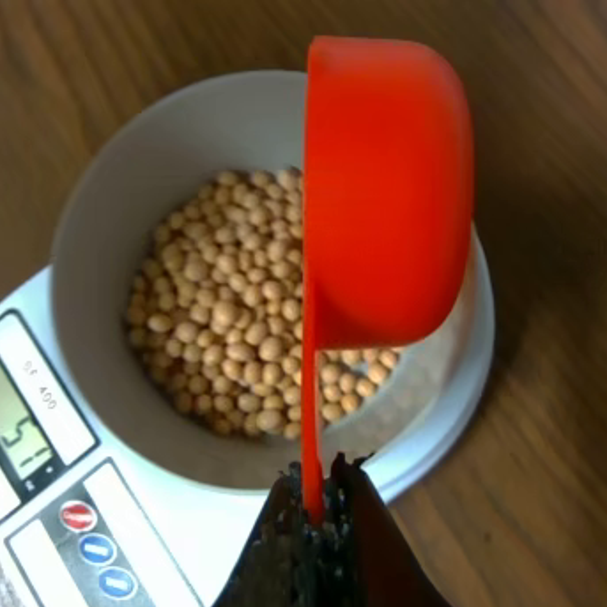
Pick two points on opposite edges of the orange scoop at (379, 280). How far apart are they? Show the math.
Real size ≈ 2.8 cm
Opposite edges: (304, 280), (460, 282)
Size in the image = √((460 - 304)² + (282 - 280)²) = 156 px
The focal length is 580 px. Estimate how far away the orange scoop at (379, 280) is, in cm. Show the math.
Depth = focal length · real size / size in the image = 580 · 2.8 / 156 = 10.4 cm
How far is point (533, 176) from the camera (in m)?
0.240
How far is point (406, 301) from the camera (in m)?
0.101
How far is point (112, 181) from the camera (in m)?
0.174
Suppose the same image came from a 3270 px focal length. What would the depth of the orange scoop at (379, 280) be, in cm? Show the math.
Depth = focal length · real size / size in the image = 3270 · 2.8 / 156 = 58.7 cm
